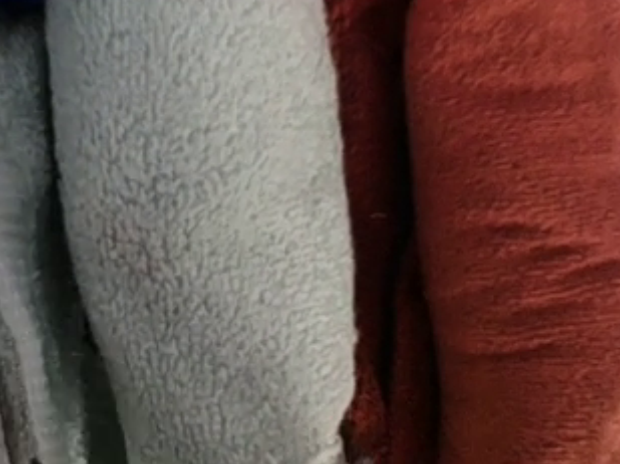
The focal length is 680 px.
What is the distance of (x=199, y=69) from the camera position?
100 millimetres

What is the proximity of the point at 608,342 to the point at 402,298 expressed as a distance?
1.81 inches

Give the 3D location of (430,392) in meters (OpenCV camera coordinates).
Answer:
(0.026, 0.034, 0.144)

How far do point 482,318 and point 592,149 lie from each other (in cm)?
3.7

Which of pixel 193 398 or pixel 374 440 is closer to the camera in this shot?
pixel 193 398

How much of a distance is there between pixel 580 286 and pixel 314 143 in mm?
55

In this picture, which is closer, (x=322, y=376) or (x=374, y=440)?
(x=322, y=376)

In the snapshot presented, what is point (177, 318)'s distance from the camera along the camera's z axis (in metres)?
0.101

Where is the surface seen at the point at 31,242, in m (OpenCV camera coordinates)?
(-0.047, 0.002, 0.108)

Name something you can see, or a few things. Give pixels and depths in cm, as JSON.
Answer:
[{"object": "sage green towel", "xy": [195, 286], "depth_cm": 10.0}, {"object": "dark red-brown towel", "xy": [526, 225], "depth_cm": 11.9}]

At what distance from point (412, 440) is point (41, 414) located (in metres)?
0.078

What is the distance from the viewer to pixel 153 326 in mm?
102

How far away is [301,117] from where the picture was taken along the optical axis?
0.107 metres

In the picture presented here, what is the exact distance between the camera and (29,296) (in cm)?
10.7

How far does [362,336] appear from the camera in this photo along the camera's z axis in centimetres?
14.4

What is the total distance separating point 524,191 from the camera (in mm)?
118

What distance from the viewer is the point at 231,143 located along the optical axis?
101mm
